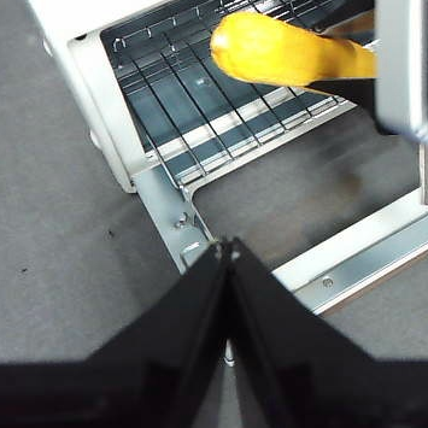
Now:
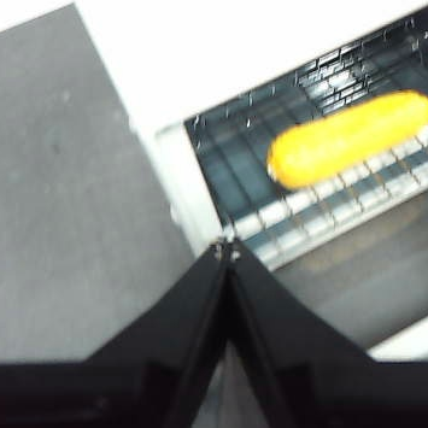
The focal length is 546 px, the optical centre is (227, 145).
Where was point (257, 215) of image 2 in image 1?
[181, 139]
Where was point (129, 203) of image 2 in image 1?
[47, 128]
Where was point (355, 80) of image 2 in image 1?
[281, 5]
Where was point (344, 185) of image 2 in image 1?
[268, 109]
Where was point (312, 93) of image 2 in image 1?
hidden
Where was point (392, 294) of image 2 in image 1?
[310, 212]
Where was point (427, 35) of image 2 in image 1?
out of view
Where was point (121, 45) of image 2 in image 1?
out of view
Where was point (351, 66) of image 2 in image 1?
out of view
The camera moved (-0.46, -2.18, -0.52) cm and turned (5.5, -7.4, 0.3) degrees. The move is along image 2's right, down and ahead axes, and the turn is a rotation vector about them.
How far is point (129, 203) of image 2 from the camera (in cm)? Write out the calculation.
In image 1: (47, 128)
Lens distortion: small
Corrected for the turn = (47, 128) rotated by (-5.5, 7.4, -0.3) degrees = (122, 181)
Shift in y = 181 - 203 = -22 px
Pixels from centre = 181 - 145 = 36 px
Depth = (focal length · move down - pixels from centre · move ahead) / shift = (546 · (-2.18) - 36 · (-0.52)) / (-22) = (-1190.28 - (-18.72)) / (-22) = -1171.56 / (-22) = 53.3 cm
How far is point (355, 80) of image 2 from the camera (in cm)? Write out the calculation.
In image 1: (281, 5)
Lens distortion: small
Corrected for the turn = (281, 5) rotated by (-5.5, 7.4, -0.3) degrees = (351, 57)
Shift in y = 57 - 80 = -23 px
Pixels from centre = 57 - 145 = -88 px
Depth = (focal length · move down - pixels from centre · move ahead) / shift = (546 · (-2.18) - (-88) · (-0.52)) / (-23) = (-1190.28 - 45.76) / (-23) = -1236.04 / (-23) = 53.7 cm
